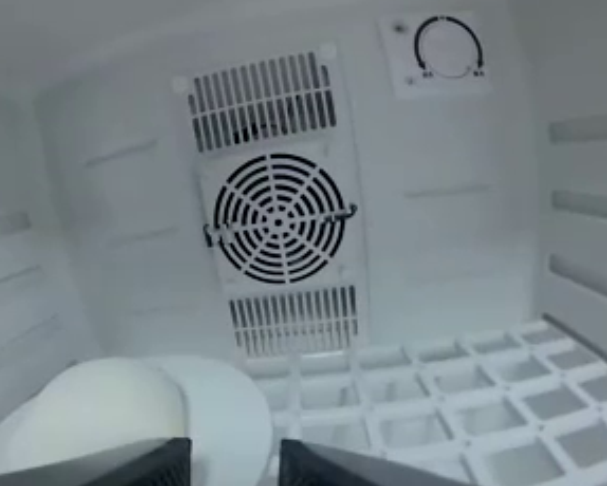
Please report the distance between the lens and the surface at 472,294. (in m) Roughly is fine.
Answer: 0.22m
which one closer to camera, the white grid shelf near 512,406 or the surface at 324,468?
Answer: the surface at 324,468
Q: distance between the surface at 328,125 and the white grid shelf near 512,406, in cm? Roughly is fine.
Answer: 18cm
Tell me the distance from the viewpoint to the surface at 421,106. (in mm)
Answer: 197mm
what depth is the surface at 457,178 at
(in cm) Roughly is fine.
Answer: 21cm
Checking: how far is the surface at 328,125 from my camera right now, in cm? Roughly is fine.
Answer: 20cm
